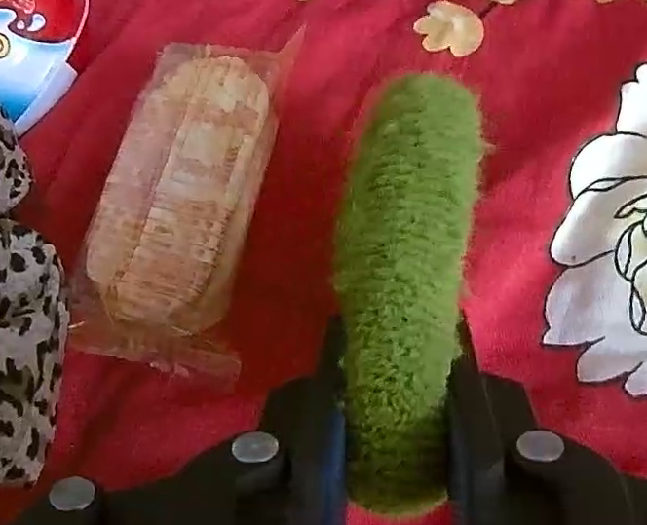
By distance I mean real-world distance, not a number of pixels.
Point (371, 38) and point (534, 512) sit about 152 millimeters from each other.
Measured from the camera, point (546, 505) is 70 millimeters away.
Between point (620, 452) and point (534, 512), the one that lies farther from the camera is point (620, 452).
Seen from the camera, point (605, 53) lies at a depth of 152 millimeters.
